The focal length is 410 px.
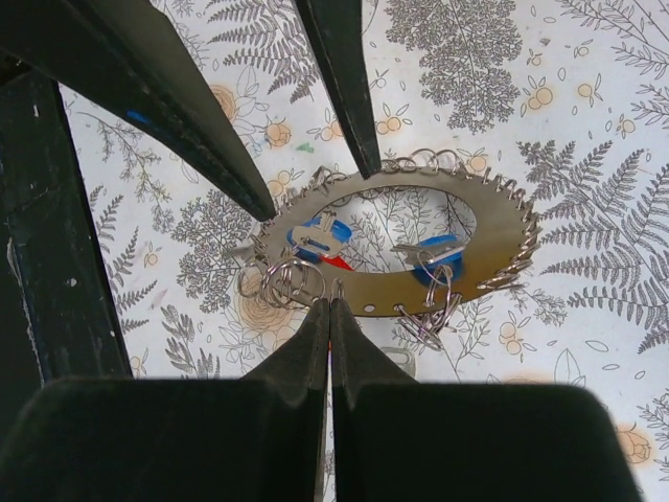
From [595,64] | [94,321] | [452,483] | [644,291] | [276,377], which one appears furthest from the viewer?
[94,321]

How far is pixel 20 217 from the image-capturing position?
32.0 centimetres

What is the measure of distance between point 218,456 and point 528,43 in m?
0.31

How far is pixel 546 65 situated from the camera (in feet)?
0.86

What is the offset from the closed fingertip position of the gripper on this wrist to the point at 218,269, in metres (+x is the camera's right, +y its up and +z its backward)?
(-0.079, 0.010, -0.134)

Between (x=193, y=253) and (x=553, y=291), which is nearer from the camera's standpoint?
(x=553, y=291)

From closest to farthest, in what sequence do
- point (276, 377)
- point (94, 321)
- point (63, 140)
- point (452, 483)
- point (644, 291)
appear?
point (452, 483)
point (276, 377)
point (644, 291)
point (94, 321)
point (63, 140)

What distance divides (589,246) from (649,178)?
54mm

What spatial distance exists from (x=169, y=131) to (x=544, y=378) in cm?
23.8

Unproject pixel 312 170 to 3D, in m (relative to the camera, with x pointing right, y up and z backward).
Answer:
(-0.016, 0.058, -0.280)

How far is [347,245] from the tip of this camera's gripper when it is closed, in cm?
12.3

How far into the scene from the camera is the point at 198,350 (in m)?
0.28

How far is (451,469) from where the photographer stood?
0.096ft

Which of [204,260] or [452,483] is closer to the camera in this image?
[452,483]

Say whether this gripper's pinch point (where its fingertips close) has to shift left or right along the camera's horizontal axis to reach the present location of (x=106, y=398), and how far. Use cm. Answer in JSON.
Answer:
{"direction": "left", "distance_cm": 1.7}

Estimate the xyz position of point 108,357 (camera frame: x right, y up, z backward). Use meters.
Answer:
(-0.163, -0.073, -0.292)

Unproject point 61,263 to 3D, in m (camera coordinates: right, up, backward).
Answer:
(-0.208, -0.006, -0.309)

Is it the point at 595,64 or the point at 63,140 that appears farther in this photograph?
the point at 63,140

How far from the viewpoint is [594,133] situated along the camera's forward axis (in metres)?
0.25

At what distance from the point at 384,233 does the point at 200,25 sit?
0.22 m

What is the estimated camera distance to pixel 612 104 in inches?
9.88

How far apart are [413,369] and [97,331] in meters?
0.23

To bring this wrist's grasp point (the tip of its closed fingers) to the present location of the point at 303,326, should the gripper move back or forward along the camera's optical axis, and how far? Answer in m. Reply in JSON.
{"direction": "back", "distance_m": 0.034}

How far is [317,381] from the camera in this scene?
78mm

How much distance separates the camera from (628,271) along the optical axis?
23.7 cm

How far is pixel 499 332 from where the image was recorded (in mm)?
246

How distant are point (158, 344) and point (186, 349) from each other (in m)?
0.02
